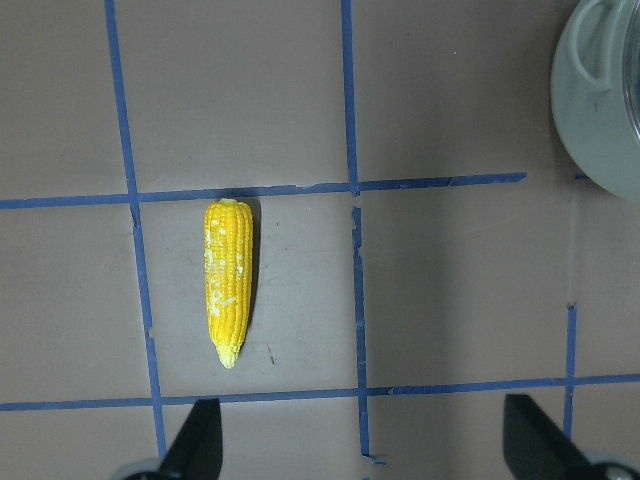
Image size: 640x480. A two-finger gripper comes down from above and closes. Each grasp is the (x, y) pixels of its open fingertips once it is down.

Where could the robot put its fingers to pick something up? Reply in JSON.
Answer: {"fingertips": [[201, 285], [262, 286]]}

